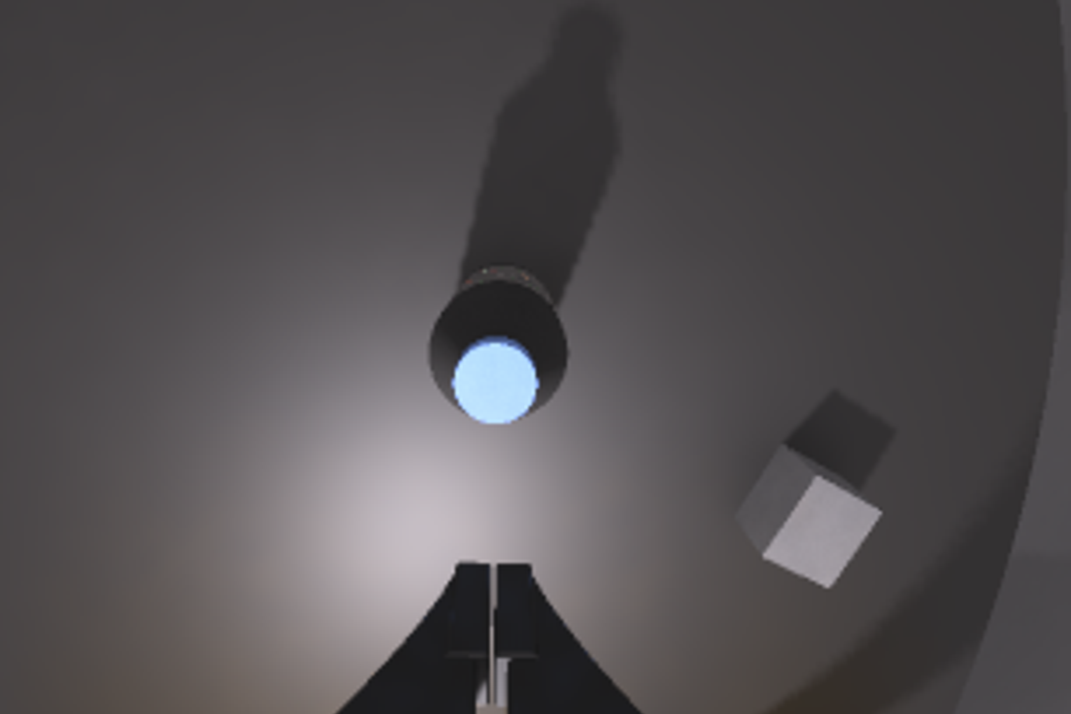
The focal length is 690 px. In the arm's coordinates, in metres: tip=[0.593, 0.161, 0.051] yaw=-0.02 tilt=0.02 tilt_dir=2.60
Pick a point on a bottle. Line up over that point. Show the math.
Bottle: pixel (498, 365)
Going straight down, the gripper lands at: (502, 416)
Error right in the picture ≈ -0.001 m
Error up in the picture ≈ 0.019 m
Picture right, in the arm's axes = (cos(yaw), sin(yaw)) = (cos(-0.02), sin(-0.02)) = (1.000, -0.020)
Picture up, in the arm's axes = (-sin(yaw), cos(yaw)) = (0.020, 1.000)
Move = error right · picture right + error up · picture up = -0.001 · (1.000, -0.020) + 0.019 · (0.020, 1.000) = (-0.001, 0.019) m
Goal = tip + move = (0.593, 0.161) + (-0.001, 0.019) = (0.592, 0.180) m
Length of the move = √((-0.001)² + 0.019²) = 0.019 m
Already lined up (within 0.02 m)? 0.019 < 0.02, so yes
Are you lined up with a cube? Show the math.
Cube: pixel (806, 516)
Going straight down, the gripper lands at: (502, 416)
Error right in the picture ≈ 0.183 m
Error up in the picture ≈ -0.099 m
Picture right, in the arm's axes = (cos(yaw), sin(yaw)) = (cos(-0.02), sin(-0.02)) = (1.000, -0.020)
Picture up, in the arm's axes = (-sin(yaw), cos(yaw)) = (0.020, 1.000)
Move = error right · picture right + error up · picture up = 0.183 · (1.000, -0.020) + (-0.099) · (0.020, 1.000) = (0.181, -0.103) m
Goal = tip + move = (0.593, 0.161) + (0.181, -0.103) = (0.774, 0.058) m
Length of the move = √(0.181² + (-0.103)²) = 0.208 m
Lined up (within 0.02 m)? 0.208 ≥ 0.02, so no
